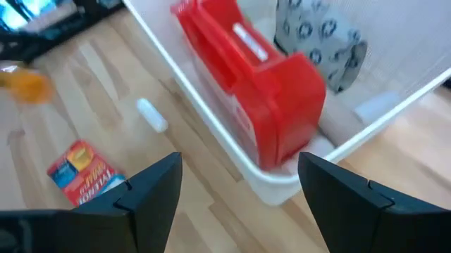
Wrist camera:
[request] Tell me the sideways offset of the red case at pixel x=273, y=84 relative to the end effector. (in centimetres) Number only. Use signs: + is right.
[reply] 3.5
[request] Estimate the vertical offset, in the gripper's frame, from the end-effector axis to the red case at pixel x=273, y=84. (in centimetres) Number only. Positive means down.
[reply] -1.7
